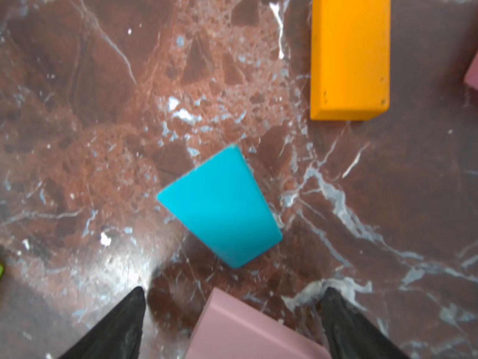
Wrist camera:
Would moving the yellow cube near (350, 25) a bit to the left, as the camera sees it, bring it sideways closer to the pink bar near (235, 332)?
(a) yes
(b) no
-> (a) yes
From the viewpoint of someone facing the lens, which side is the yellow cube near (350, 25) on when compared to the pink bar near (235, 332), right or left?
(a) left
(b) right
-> (a) left
